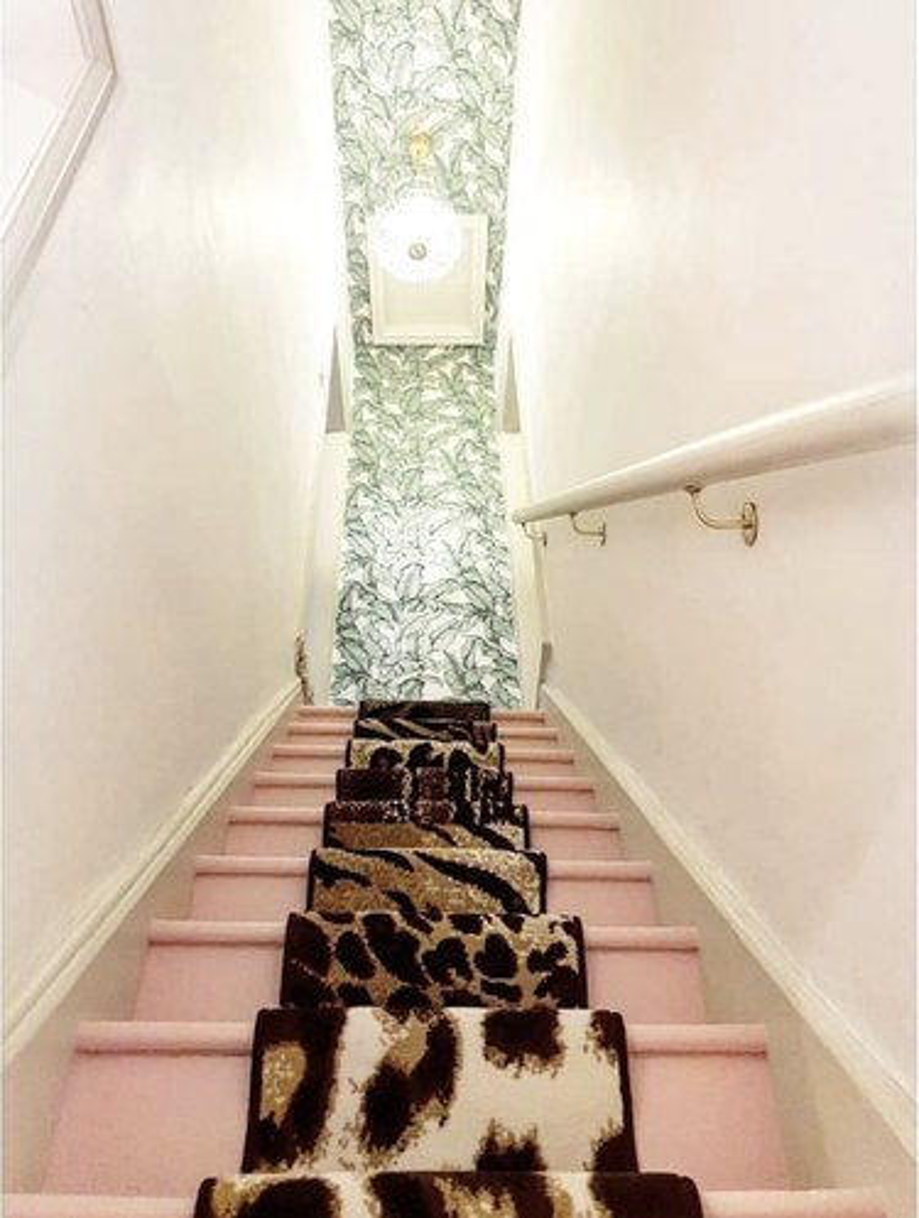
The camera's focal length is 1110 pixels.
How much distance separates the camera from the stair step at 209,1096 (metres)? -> 1.171 m
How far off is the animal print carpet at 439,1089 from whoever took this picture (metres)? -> 1.137 m
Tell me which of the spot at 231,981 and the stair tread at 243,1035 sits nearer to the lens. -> the stair tread at 243,1035
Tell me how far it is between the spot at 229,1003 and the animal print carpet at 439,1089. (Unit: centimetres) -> 36.1 cm
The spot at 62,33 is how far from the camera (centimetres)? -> 128.0 cm
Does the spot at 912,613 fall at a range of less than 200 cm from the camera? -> yep
